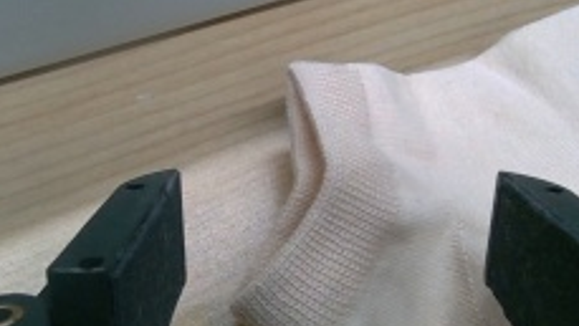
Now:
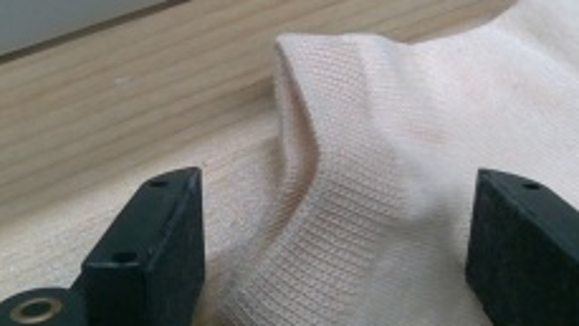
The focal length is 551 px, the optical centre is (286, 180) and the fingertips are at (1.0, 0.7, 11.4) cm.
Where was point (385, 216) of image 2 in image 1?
[383, 221]
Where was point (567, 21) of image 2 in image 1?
[542, 61]
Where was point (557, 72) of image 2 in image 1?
[533, 103]
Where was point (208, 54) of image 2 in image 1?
[223, 76]
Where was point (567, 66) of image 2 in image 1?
[542, 99]
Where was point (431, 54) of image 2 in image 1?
[423, 83]
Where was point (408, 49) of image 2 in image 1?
[404, 78]
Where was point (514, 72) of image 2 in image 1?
[496, 102]
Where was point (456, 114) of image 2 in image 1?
[446, 136]
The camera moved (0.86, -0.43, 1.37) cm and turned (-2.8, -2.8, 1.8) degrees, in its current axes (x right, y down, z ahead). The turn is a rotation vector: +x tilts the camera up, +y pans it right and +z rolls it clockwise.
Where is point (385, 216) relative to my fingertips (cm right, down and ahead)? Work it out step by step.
In image 1: (383, 221)
Lens distortion: small
Without the rotation = (383, 221) rotated by (2.8, 2.8, -1.8) degrees = (412, 191)
Shift in x = 412 - 385 = 27 px
Pixels from centre = 412 - 286 = 126 px
Depth = (focal length * move right - pixels from centre * move ahead) / shift = (551 * 0.86 - 126 * 1.37) / 27 = (473.86 - 172.62) / 27 = 301.24 / 27 = 11.2 cm
Right of the camera = (x - centre x) * depth / focal length = (385 - 286) * 11.2 / 551 = 2.0 cm
Down from the camera = (y - centre y) * depth / focal length = (216 - 180) * 11.2 / 551 = 0.7 cm
Offset = (right, down, depth) - fingertips = (2.0, 0.7, 11.2) - (1.0, 0.7, 11.4) = (1.0, 0.0, -0.2) cm
Between the fingers? yes
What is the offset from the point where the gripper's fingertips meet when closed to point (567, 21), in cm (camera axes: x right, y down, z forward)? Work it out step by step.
In image 1: (542, 61)
Lens distortion: small
Without the rotation = (542, 61) rotated by (2.8, 2.8, -1.8) degrees = (574, 20)
Shift in x = 574 - 567 = 7 px, too small to triangulate
Estimated depth ~ 13.4 cm
Right of the camera = (x - centre x) * depth / focal length = (567 - 286) * 13.4 / 551 = 6.8 cm
Down from the camera = (y - centre y) * depth / focal length = (21 - 180) * 13.4 / 551 = -3.9 cm
Offset = (right, down, depth) - fingertips = (6.8, -3.9, 13.4) - (1.0, 0.7, 11.4) = (5.8, -4.6, 2.0) cm
Between the fingers? no
